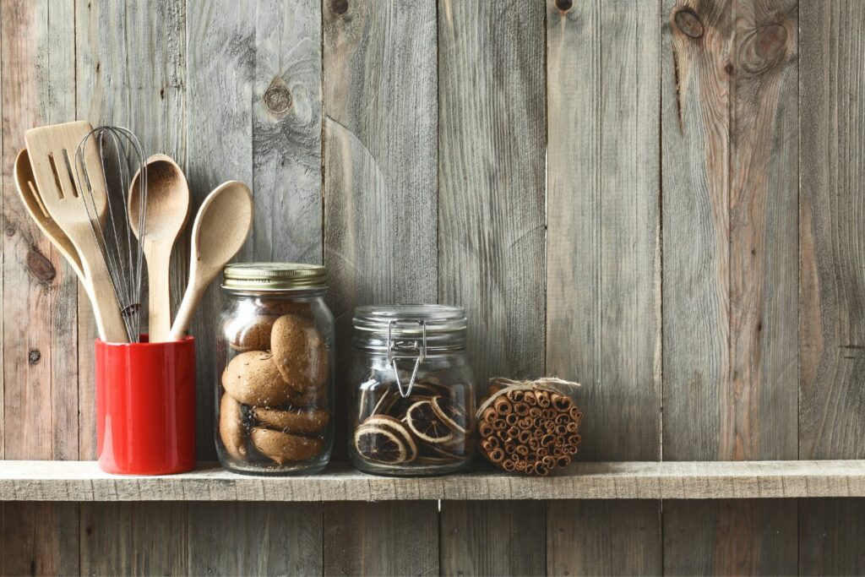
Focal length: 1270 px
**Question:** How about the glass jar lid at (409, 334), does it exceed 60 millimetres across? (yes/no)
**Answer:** Yes.

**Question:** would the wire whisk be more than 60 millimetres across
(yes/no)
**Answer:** No.

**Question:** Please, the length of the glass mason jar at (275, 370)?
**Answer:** ~166 millimetres.

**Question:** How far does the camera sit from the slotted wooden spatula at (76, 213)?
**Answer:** ~1036 millimetres.

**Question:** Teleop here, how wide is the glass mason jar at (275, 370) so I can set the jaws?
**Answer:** ~90 millimetres.

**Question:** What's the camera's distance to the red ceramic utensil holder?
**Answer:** ~1005 millimetres.

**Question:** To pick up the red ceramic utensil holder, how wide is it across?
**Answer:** ~77 millimetres.

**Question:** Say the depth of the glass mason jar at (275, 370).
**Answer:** ~978 millimetres.

